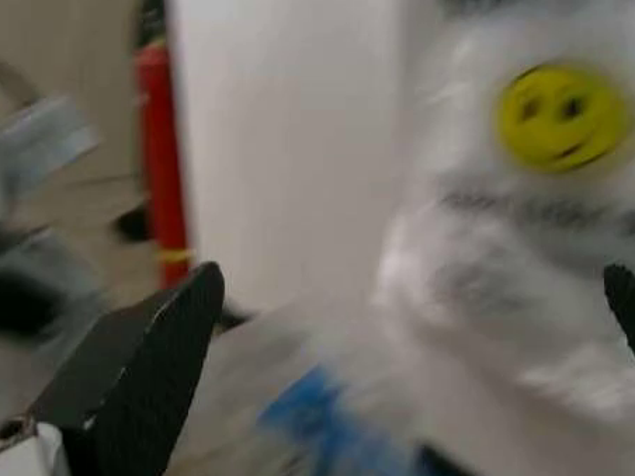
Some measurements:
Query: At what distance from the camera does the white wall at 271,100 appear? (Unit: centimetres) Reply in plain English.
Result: It's roughly 70.4 centimeters from the lens.
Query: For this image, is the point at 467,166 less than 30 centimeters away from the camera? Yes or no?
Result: No.
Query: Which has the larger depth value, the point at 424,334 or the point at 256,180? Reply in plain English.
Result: The point at 256,180 is further.
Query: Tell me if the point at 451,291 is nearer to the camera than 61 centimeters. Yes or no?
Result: Yes.
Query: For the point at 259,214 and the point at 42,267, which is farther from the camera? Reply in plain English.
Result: The point at 259,214 is further away.
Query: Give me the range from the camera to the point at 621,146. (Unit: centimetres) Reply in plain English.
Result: Maybe 29.4 centimeters.
